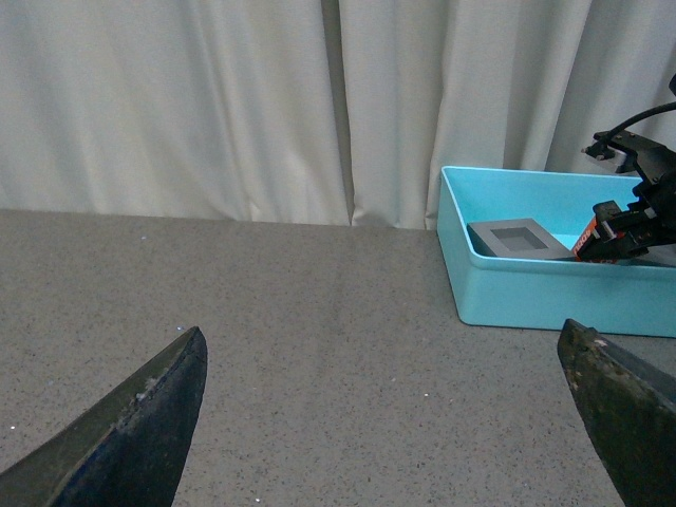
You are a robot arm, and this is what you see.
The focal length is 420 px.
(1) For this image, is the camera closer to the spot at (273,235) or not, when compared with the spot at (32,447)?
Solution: no
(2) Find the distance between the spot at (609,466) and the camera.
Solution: 3 in
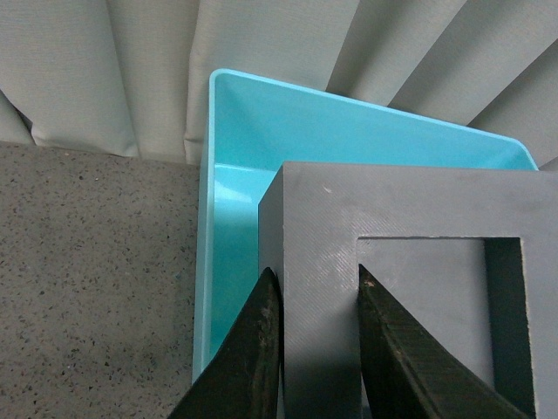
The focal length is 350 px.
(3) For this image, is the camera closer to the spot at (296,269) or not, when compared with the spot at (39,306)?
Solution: yes
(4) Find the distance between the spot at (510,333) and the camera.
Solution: 4 in
